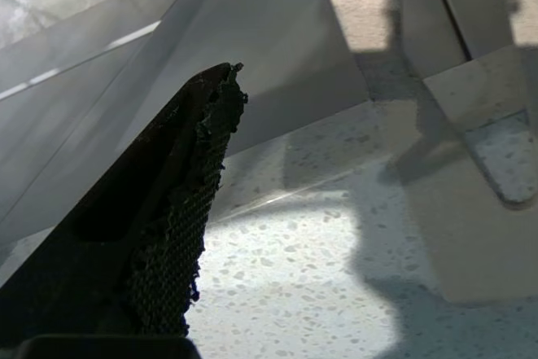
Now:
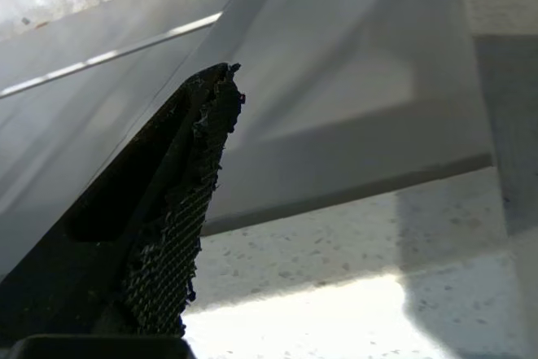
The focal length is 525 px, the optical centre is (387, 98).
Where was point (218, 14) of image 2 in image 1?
[157, 23]
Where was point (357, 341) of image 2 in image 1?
[277, 262]
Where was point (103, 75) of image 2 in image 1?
[43, 92]
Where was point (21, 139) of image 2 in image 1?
out of view
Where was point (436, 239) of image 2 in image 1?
[333, 156]
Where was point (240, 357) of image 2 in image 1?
hidden
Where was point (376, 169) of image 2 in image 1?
[294, 123]
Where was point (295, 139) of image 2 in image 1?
hidden
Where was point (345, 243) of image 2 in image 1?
[257, 174]
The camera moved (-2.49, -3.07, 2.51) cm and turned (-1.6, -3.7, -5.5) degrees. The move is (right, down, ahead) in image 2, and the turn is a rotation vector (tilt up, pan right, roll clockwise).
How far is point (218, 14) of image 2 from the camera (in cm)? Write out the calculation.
In image 1: (157, 23)
Lens distortion: small
Corrected for the turn = (157, 23) rotated by (1.6, 3.7, 5.5) degrees = (204, -10)
Parallax in y = -10 - 14 = -24 px
Pixels from centre = -10 - 98 = -108 px
Depth = (focal length * move down - pixels from centre * move ahead) / parallax = (525 * (-3.07) - (-108) * 2.51) / (-24) = (-1611.75 - (-271.08)) / (-24) = -1340.67 / (-24) = 55.9 cm
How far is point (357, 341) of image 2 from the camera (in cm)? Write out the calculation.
In image 1: (277, 262)
Lens distortion: small
Corrected for the turn = (277, 262) rotated by (1.6, 3.7, 5.5) degrees = (299, 235)
Parallax in y = 235 - 341 = -106 px
Pixels from centre = 235 - 98 = 137 px
Depth = (focal length * move down - pixels from centre * move ahead) / parallax = (525 * (-3.07) - 137 * 2.51) / (-106) = (-1611.75 - 343.87) / (-106) = -1955.62 / (-106) = 18.4 cm
